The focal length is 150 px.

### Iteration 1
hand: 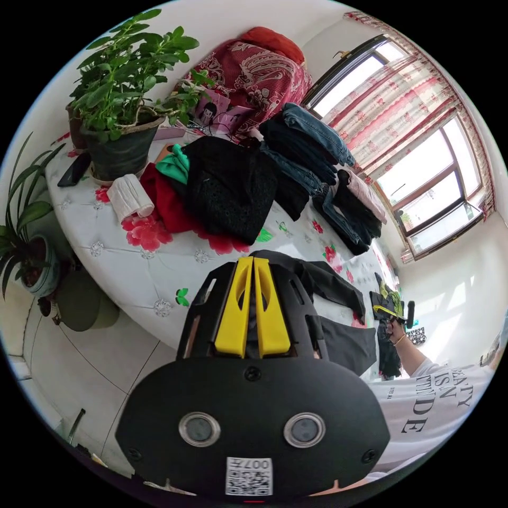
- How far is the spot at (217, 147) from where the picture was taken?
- 0.373 m.

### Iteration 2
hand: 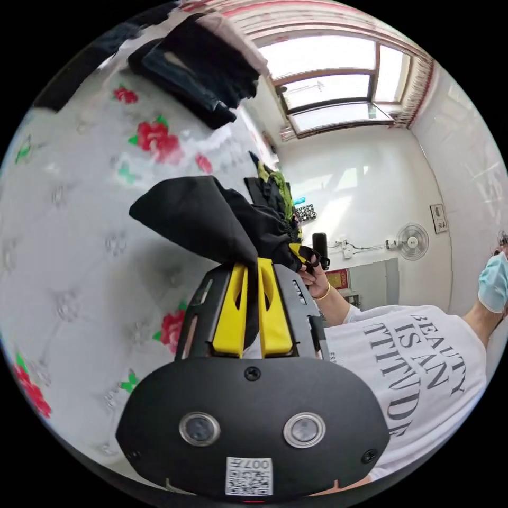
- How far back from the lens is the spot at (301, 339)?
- 0.063 m.
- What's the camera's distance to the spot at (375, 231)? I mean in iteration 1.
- 0.741 m.
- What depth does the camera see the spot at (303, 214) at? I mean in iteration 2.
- 2.297 m.
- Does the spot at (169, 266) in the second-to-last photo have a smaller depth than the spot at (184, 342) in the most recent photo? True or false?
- False.
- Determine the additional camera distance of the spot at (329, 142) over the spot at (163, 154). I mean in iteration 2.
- 1.650 m.
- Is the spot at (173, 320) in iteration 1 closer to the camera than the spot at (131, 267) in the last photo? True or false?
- False.
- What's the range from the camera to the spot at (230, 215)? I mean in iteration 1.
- 0.357 m.
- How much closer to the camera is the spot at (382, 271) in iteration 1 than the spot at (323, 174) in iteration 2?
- 0.693 m.
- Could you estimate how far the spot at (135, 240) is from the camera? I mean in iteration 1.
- 0.275 m.
